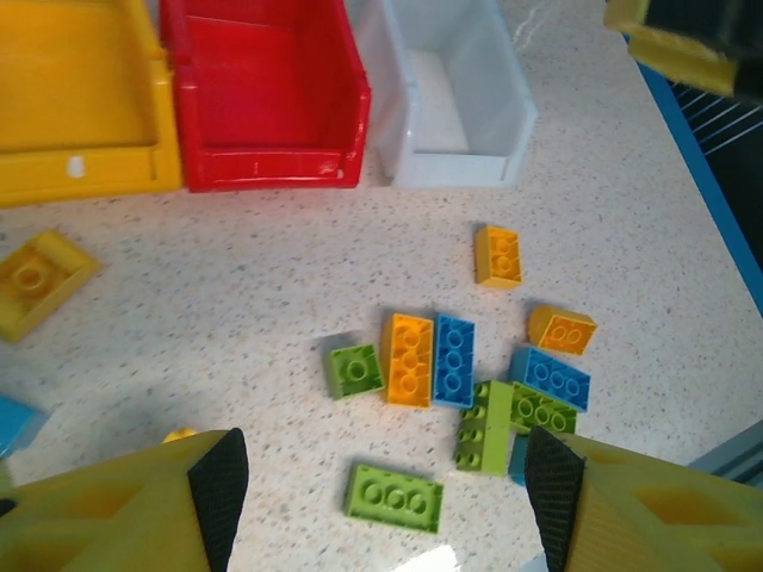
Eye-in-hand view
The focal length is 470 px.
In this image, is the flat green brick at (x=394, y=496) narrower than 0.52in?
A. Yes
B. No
B

